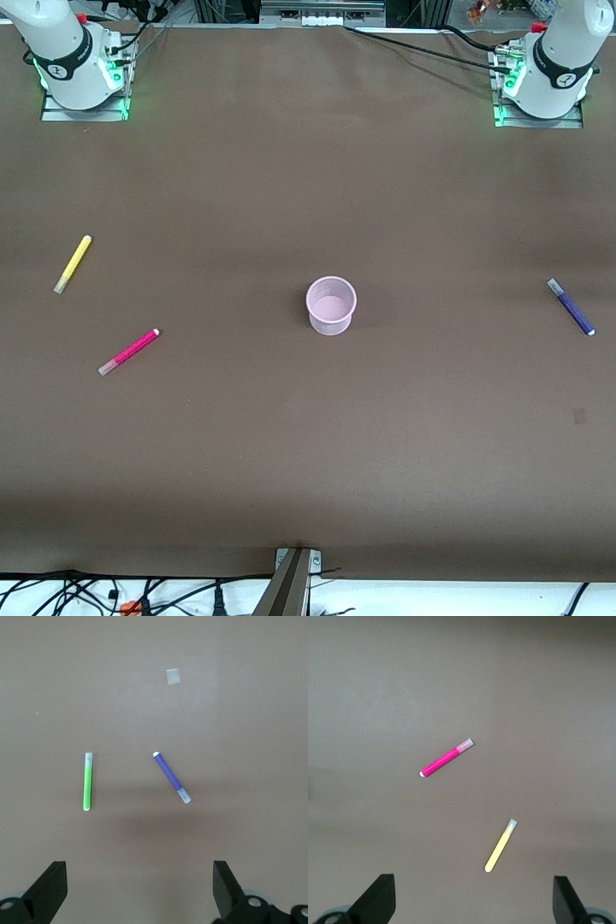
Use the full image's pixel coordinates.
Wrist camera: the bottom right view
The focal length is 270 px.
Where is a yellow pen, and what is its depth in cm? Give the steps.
Position in the image: (500, 846)
Edge pixels: (486, 871), (514, 819)
Apparent span = √((514 − 486)² + (871 − 819)²) = 59 px
Real span ≈ 13.4 cm
Distance from the camera = focal length × real span ÷ apparent span = 270 × 13.4 ÷ 59 = 61.3 cm
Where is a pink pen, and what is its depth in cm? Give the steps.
Position in the image: (445, 758)
Edge pixels: (420, 776), (471, 740)
Apparent span = √((471 − 420)² + (776 − 740)²) = 62 px
Real span ≈ 13.4 cm
Distance from the camera = focal length × real span ÷ apparent span = 270 × 13.4 ÷ 62 = 58.4 cm
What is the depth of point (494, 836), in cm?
60.4
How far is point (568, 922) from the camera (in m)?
0.12
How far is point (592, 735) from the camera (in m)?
0.58
